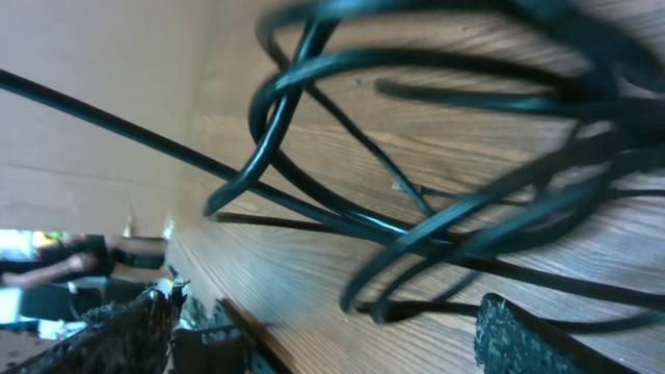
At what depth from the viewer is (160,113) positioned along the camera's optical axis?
92.4 cm

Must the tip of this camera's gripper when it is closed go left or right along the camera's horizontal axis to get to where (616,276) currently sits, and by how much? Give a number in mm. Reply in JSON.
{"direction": "right", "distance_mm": 210}

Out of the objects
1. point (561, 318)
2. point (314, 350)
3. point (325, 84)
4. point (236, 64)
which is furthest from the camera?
point (236, 64)

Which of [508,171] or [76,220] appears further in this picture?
[76,220]

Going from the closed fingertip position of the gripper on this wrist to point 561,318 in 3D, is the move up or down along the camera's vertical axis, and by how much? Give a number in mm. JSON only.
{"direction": "down", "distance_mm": 71}

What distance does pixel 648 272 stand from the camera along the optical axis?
23.3 cm

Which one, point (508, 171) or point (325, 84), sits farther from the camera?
point (325, 84)

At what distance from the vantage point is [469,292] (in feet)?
1.061

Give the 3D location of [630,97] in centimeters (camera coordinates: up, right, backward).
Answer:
(6.7, 22.6, -25.2)

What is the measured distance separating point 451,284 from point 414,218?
0.262 ft

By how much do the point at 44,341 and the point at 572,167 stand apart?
0.519 m

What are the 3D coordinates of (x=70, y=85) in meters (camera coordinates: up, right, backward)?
(0.236, -0.614, -0.789)

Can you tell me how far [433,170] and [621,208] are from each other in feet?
0.532

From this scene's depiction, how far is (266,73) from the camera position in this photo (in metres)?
0.682

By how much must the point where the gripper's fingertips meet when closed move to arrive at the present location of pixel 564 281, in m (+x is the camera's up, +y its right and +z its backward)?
(-0.042, 0.188, -0.173)

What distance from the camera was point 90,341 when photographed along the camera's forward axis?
0.063m

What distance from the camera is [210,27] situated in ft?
3.166

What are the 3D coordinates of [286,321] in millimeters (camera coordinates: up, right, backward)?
(-213, -68, -527)

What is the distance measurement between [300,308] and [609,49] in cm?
46.2

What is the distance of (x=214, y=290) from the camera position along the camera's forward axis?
724mm

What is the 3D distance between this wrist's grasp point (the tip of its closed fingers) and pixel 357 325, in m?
0.355

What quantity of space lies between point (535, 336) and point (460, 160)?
29.8 centimetres

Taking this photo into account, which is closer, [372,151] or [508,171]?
[508,171]

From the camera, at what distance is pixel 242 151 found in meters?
0.715

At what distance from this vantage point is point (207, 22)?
95.8cm

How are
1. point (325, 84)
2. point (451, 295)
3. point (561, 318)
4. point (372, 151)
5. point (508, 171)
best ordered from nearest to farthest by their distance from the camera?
point (561, 318) < point (508, 171) < point (451, 295) < point (372, 151) < point (325, 84)

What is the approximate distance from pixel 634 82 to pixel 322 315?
41.4cm
